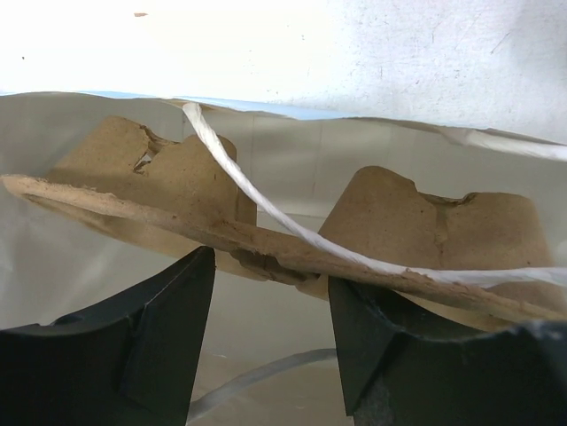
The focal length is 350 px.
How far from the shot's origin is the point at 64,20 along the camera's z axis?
31.1cm

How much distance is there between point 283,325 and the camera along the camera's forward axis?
414 millimetres

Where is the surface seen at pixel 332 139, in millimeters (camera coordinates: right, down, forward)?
(51, -78, 351)

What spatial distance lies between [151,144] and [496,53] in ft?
1.094

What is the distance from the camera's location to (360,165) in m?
0.362

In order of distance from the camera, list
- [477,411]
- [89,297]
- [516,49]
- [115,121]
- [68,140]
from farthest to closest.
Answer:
[89,297] → [68,140] → [516,49] → [115,121] → [477,411]

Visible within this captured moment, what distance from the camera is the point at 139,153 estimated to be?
0.423 ft

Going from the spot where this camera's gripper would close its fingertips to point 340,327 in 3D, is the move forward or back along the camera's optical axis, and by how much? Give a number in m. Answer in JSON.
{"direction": "back", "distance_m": 0.033}

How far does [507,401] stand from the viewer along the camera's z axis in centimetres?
3.6

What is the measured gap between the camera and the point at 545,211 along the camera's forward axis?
14.22 inches

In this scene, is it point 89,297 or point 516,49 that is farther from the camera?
point 89,297

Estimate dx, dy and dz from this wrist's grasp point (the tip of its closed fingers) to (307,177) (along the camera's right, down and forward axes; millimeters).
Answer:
(32, -58, 212)

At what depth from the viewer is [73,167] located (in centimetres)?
12.3

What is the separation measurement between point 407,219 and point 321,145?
249 millimetres

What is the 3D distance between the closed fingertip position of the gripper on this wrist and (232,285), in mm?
271

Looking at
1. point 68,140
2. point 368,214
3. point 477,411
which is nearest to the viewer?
point 477,411

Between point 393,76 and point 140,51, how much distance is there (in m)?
0.238

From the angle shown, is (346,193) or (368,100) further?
(368,100)

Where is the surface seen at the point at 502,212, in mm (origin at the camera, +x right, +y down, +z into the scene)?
(73, -1, 113)

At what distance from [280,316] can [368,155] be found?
209mm

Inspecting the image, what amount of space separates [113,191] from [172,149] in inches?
1.03

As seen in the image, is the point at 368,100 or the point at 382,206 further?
the point at 368,100

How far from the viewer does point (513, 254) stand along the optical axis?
10.4 centimetres

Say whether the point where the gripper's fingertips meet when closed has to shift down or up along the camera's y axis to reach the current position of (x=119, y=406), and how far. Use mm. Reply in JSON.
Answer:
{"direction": "down", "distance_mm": 22}

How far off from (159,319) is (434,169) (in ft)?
1.122

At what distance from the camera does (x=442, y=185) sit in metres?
0.364

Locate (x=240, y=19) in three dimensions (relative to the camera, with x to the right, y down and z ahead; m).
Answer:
(-0.037, -0.177, 0.310)
